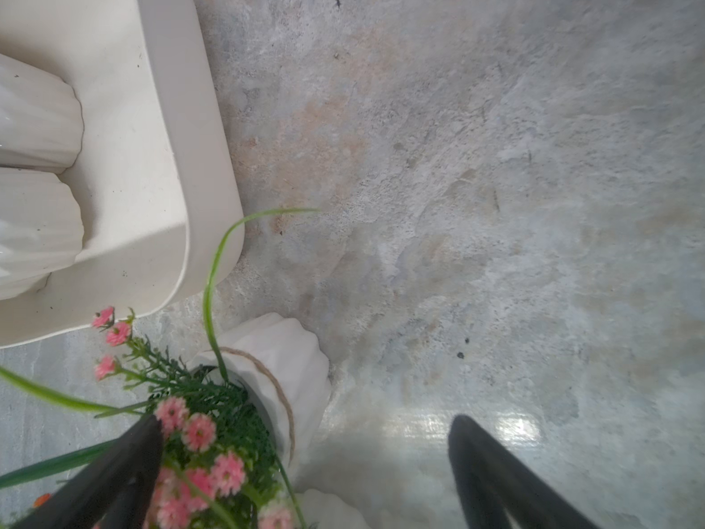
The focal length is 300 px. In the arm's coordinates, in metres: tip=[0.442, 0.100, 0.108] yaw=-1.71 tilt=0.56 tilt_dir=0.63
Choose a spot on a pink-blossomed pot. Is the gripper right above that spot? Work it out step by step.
Pink-blossomed pot: pixel (297, 375)
Going straight down, the gripper lands at: (377, 336)
Error right in the image ≈ -0.034 m
Error up in the image ≈ -0.011 m
Image right, in the arm's axes = (cos(yaw), sin(yaw)) = (cos(-1.71), sin(-1.71)) = (-0.139, -0.990)
Image up, in the arm's axes = (-sin(yaw), cos(yaw)) = (0.990, -0.139)
Move = error right × image right + error up × image up = -0.034 × (-0.139, -0.990) + (-0.011) × (0.990, -0.139) = (-0.006, 0.035) m
Target = tip + move = (0.442, 0.100) + (-0.006, 0.035) = (0.436, 0.135) m
Length of the move = √((-0.006)² + 0.035²) = 0.036 m
Lined up (within 0.02 m)? 0.036 ≥ 0.02, so no
